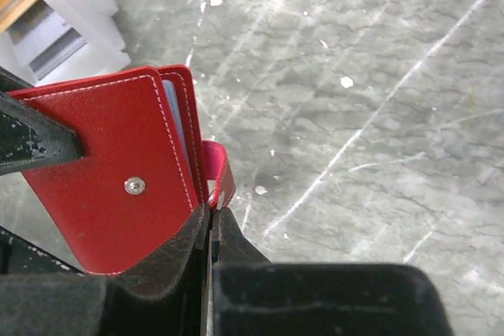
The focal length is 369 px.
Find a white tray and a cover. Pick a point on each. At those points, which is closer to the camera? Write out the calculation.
White tray: at (73, 18), depth ≈ 24.0 cm
Cover: at (111, 201), depth ≈ 16.7 cm
Comparison: 16.7 < 24.0
Closer: cover
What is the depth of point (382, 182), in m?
0.240
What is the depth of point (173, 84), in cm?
15.4
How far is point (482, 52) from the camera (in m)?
0.214
